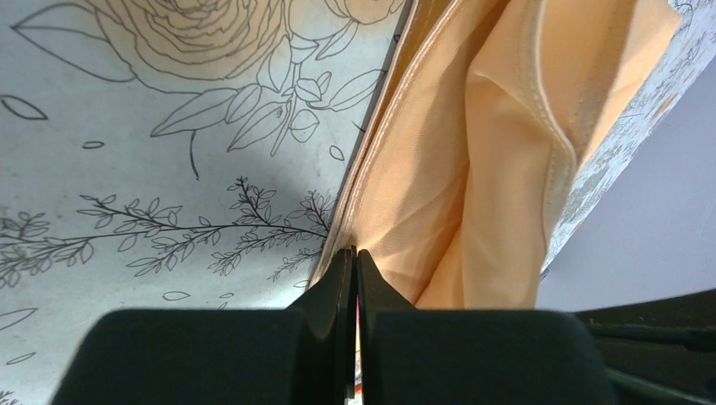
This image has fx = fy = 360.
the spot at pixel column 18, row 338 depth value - 80 millimeters
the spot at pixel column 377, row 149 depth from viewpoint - 124 millimeters
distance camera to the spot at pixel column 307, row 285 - 149 millimeters
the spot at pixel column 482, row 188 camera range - 147 millimeters
